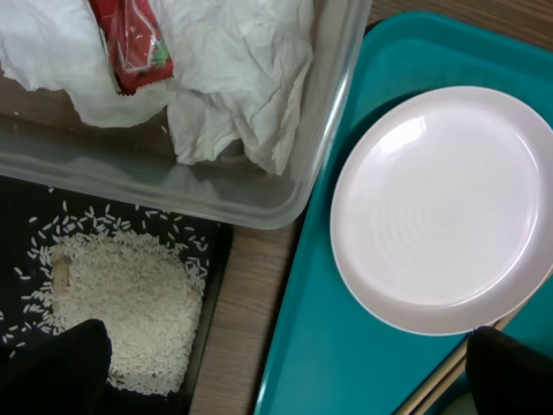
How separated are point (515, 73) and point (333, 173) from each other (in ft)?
0.514

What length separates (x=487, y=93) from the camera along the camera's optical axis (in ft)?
0.848

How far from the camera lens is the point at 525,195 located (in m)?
0.289

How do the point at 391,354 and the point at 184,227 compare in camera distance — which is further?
the point at 391,354

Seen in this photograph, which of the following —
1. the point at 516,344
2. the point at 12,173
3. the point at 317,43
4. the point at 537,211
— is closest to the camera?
the point at 516,344

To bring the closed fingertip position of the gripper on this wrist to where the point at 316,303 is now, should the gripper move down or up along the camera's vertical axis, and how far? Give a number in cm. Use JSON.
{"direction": "down", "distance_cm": 4.3}

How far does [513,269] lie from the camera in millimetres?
300

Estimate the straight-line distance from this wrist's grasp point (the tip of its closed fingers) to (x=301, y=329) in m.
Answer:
0.216

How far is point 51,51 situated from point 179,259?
0.157 m

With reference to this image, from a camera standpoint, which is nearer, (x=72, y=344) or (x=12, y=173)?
(x=72, y=344)

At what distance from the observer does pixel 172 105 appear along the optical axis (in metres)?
0.250

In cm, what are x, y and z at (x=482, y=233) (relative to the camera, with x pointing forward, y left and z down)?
(29.4, -16.6, 2.1)

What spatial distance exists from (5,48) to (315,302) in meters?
0.266

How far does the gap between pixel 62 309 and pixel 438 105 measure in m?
0.312

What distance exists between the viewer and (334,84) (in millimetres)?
174

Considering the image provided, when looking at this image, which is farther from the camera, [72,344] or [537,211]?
[537,211]

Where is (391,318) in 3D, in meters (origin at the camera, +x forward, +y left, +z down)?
(0.290, -0.090, 0.087)

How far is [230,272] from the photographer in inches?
11.32

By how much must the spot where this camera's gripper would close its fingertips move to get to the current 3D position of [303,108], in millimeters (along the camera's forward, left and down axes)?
(122, -13, -91)

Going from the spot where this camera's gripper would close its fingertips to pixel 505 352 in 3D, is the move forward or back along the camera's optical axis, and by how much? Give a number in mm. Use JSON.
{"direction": "back", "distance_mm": 17}

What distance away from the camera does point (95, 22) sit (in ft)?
0.763

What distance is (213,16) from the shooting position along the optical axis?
22.1cm

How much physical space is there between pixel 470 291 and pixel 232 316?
0.197 meters

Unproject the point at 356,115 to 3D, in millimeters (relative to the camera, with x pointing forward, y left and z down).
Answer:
(270, -58, -66)

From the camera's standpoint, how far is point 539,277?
0.954 feet

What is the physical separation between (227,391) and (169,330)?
0.073 metres

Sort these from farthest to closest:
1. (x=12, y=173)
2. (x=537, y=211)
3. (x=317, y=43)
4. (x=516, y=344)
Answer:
1. (x=537, y=211)
2. (x=317, y=43)
3. (x=12, y=173)
4. (x=516, y=344)
